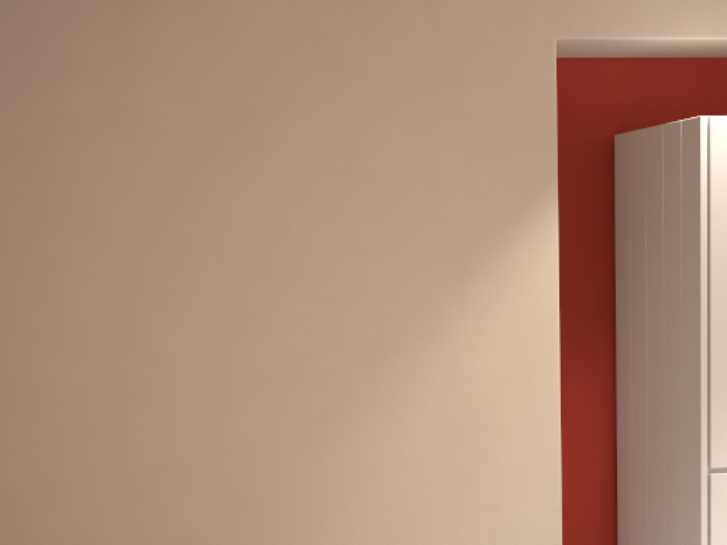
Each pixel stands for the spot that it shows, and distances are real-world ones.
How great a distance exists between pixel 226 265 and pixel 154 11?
923mm

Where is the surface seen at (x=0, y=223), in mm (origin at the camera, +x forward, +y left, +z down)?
(4307, 1263, -173)

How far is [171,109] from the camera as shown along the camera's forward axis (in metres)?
4.45

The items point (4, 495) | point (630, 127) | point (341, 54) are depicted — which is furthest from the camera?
point (630, 127)

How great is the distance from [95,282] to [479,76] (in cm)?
160

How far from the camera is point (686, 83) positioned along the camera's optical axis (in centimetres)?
539

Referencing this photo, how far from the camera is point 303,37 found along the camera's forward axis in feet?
15.0

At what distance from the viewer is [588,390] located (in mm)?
5308

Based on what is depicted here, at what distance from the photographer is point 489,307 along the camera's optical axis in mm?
4741

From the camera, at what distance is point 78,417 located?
4377mm

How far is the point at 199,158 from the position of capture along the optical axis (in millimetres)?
4470

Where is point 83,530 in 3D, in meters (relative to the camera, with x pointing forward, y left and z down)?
(4.38, 1.00, 0.92)

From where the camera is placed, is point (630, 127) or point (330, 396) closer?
point (330, 396)

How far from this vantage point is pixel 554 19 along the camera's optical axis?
4.79 meters

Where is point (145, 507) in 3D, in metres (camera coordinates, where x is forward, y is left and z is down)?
(4.44, 0.79, 0.85)

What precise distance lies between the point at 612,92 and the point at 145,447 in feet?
7.98

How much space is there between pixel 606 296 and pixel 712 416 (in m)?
0.85

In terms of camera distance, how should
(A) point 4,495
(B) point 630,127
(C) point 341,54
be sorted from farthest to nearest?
(B) point 630,127, (C) point 341,54, (A) point 4,495

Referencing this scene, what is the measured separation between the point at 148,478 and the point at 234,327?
0.63 m

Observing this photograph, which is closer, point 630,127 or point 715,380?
point 715,380

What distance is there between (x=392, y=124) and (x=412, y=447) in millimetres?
1197

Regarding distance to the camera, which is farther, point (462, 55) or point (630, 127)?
point (630, 127)

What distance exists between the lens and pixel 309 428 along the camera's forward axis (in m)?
4.58
